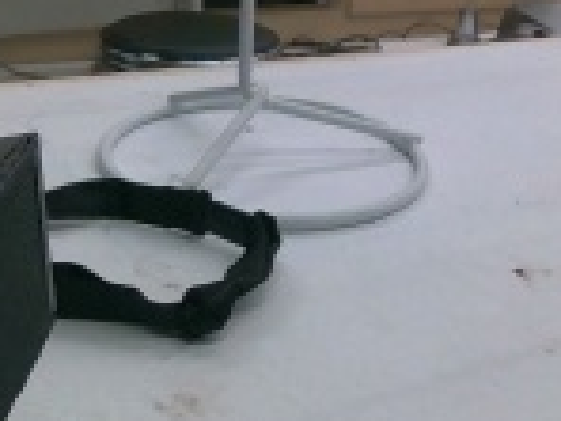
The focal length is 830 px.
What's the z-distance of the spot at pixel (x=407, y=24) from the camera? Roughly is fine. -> approx. 314cm
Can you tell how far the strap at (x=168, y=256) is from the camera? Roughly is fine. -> approx. 27cm
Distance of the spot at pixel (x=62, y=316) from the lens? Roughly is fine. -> approx. 24cm
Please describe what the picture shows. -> The picture shows a looped black strap beside a dark boxy object on a marked white surface, with a pale stand on a circular base behind it and a dark round seat-like object in the background.
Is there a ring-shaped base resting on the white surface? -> Yes, there is.
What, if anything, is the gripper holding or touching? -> No gripper can be clearly seen holding or touching anything in the photo.
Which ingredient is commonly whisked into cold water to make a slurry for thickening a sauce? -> Cornstarch.
